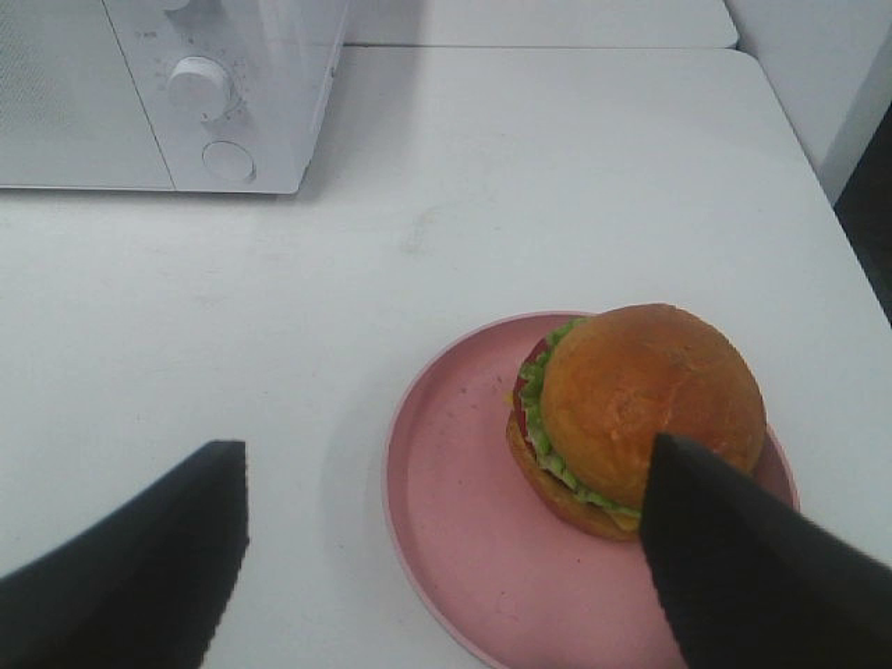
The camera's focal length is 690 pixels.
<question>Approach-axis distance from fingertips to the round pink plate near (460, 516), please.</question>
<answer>204 mm.</answer>
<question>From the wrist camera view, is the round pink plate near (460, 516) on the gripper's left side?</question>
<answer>No.</answer>
